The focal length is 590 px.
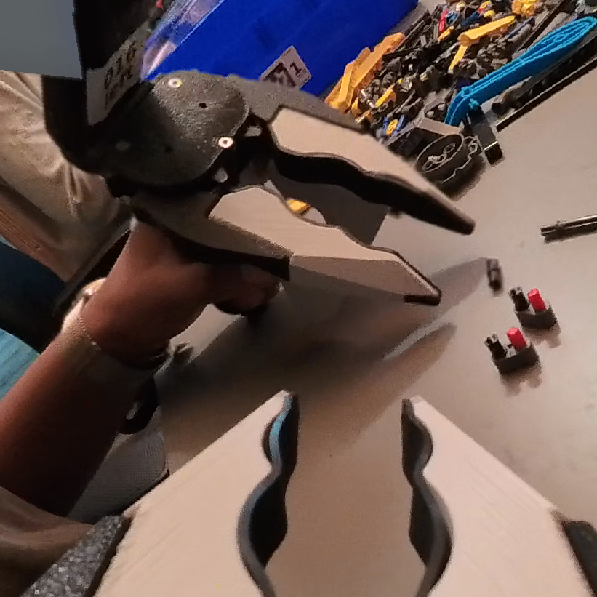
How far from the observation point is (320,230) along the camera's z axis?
265 millimetres

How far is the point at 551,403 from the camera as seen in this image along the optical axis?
0.631 ft

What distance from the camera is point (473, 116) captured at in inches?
14.40

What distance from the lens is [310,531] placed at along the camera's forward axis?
21.9cm

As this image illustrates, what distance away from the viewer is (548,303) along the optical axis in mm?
217

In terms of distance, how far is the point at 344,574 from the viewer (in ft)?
0.633

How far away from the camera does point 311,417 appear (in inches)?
10.71

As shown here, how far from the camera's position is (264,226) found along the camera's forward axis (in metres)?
0.266
